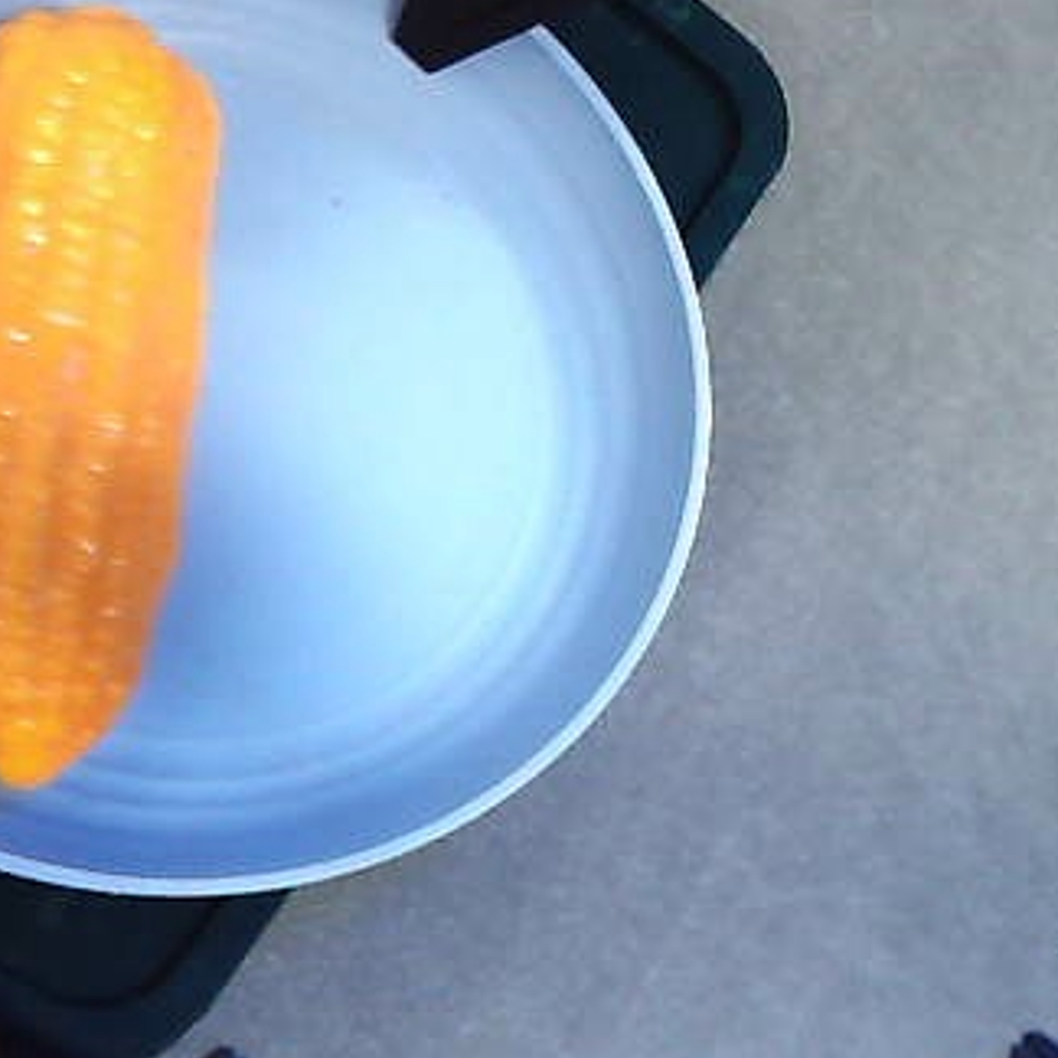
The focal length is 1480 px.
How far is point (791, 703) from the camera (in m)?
0.34
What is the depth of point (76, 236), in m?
0.27
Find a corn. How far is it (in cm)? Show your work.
Position in the image: (63, 357)
Opposite edges: (7, 786), (107, 12)
Apparent size = √((107 - 7)² + (786 - 12)²) = 780 px
Actual size ≈ 14.8 cm
Depth = focal length · actual size / apparent size = 1480 · 14.8 / 780 = 28.1 cm
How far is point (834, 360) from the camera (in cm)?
35.2
